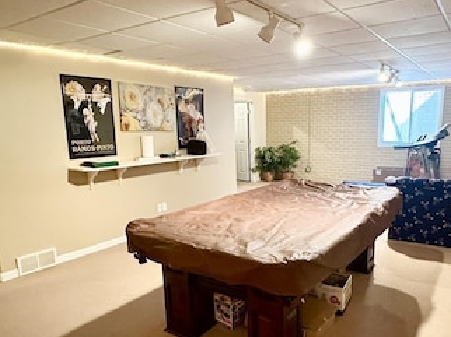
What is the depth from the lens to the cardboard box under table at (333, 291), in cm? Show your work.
Edge pixels: (337, 272), (337, 314)
Physical size across the line of sight ~ 32.8 cm
Size in the image = 314 - 272 = 42 px
Focal length ~ 360 px
Depth = focal length * physical size / size in the image = 360 * 32.8 / 42 = 281.1 cm
